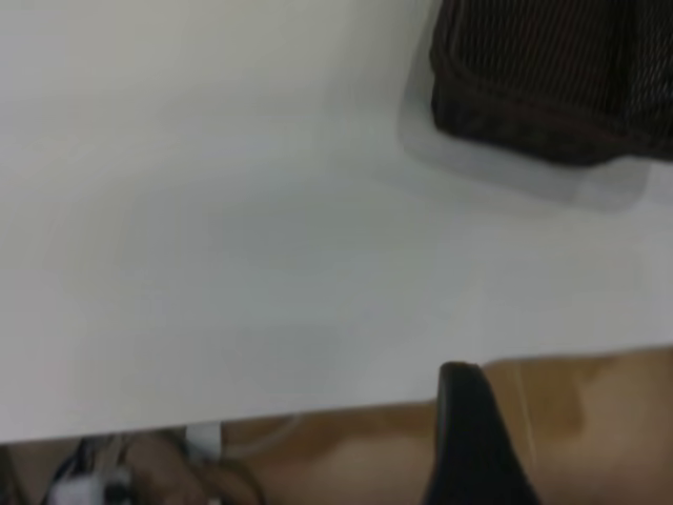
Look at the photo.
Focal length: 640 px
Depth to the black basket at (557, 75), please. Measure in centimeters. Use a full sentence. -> The black basket at (557, 75) has a depth from the camera of 52.0 cm.
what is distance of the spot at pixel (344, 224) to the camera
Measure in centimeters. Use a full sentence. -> Measured from the camera, the spot at pixel (344, 224) is 49.6 cm away.
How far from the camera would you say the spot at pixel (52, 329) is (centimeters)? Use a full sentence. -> In this image, the depth of the spot at pixel (52, 329) is roughly 46.2 cm.
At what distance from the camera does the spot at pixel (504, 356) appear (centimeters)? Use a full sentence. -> The spot at pixel (504, 356) lies at roughly 47.3 cm from the camera.
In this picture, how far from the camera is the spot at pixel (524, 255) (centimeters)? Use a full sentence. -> The camera's distance to the spot at pixel (524, 255) comes out to 49.7 cm.
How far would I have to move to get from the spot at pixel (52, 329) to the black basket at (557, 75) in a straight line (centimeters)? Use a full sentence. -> The Euclidean distance from the spot at pixel (52, 329) to the black basket at (557, 75) measures 43.1 cm.
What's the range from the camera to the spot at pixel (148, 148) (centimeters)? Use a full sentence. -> The spot at pixel (148, 148) lies at roughly 50.6 cm from the camera.
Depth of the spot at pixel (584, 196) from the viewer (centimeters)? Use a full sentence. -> The spot at pixel (584, 196) is at a depth of 51.4 cm.
